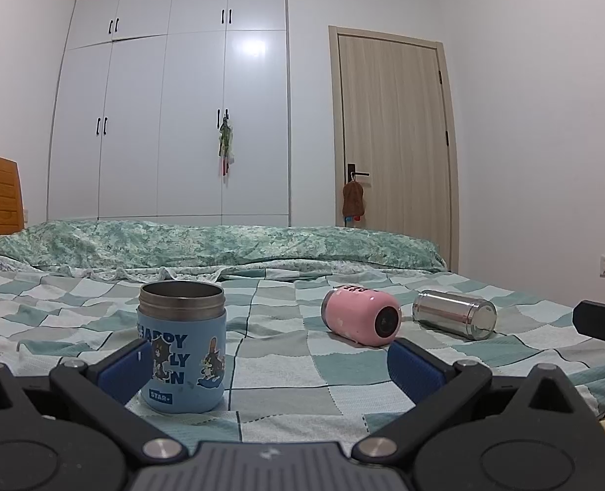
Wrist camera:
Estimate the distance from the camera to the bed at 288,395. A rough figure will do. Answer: I'd estimate 0.34 m.
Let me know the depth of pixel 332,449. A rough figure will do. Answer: Its depth is about 0.06 m.
